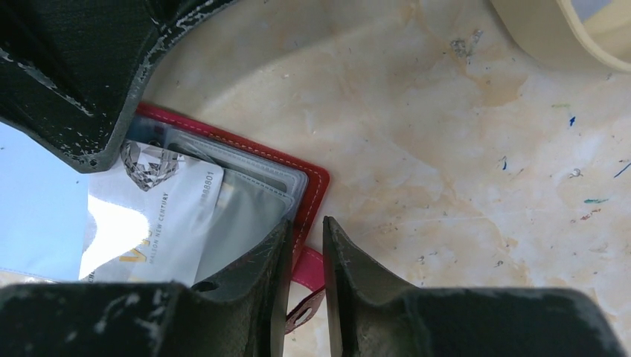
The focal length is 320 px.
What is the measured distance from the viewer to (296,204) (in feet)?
0.496

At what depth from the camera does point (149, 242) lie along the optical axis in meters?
0.146

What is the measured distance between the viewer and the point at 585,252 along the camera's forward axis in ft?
0.540

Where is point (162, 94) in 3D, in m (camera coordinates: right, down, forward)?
(-0.067, -0.038, 0.140)

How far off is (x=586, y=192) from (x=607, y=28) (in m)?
0.073

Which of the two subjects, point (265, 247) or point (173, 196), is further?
point (173, 196)

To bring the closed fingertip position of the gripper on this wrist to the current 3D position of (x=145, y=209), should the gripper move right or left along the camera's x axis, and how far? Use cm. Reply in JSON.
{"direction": "left", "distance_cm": 7.1}

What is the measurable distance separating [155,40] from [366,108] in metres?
0.088

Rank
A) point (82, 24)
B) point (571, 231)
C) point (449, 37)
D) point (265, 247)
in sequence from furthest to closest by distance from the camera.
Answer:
point (571, 231) > point (449, 37) > point (265, 247) > point (82, 24)

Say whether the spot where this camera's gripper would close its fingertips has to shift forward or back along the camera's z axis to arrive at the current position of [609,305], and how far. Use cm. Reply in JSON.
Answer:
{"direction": "forward", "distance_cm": 2.6}

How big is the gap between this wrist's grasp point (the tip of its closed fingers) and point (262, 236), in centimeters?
2.2

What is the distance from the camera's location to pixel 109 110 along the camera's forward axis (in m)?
0.102

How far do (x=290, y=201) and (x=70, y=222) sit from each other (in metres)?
0.105

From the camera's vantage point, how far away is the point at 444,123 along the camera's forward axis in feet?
0.473

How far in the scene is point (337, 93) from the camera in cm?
14.0

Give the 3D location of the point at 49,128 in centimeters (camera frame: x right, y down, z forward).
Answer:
(-8.8, -1.7, 10.5)

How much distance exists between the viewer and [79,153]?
115 mm

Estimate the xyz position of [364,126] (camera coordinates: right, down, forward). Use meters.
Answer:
(0.022, -0.024, 0.144)

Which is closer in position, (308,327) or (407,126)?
(407,126)

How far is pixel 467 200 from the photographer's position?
15.6cm

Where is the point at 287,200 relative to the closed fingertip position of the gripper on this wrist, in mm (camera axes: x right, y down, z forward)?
(-9, -11, 1)

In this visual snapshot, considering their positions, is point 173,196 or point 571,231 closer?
point 173,196

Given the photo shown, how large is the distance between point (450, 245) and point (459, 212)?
0.061 ft

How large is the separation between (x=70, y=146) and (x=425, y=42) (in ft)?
0.466

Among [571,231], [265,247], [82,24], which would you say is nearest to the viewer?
[82,24]

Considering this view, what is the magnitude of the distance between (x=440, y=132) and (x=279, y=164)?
2.93 inches

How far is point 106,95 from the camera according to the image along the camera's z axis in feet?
0.319
